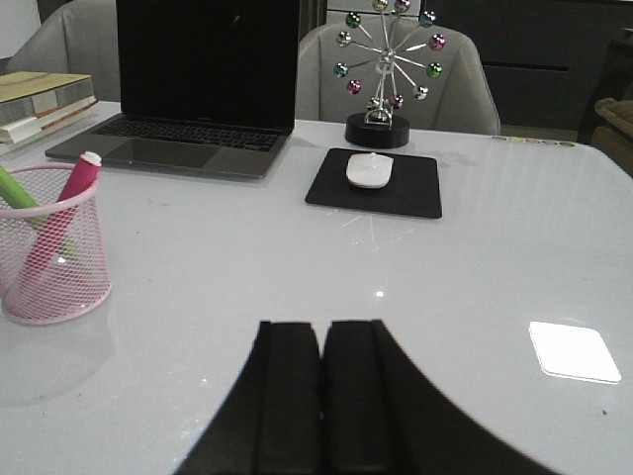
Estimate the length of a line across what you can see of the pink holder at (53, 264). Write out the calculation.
Actual size ≈ 12.6 cm
Opposite edges: (39, 165), (59, 321)
Apparent size = √((59 - 39)² + (321 - 165)²) = 157 px
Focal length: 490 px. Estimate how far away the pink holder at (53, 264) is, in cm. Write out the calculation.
Distance = focal length · actual size / apparent size = 490 · 12.6 / 157 = 39.3 cm
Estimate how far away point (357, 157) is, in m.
0.662
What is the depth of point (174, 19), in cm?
77.9
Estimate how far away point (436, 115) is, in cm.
99.9
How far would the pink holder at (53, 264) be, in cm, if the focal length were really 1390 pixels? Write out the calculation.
Distance = focal length · actual size / apparent size = 1390 · 12.6 / 157 = 111.6 cm
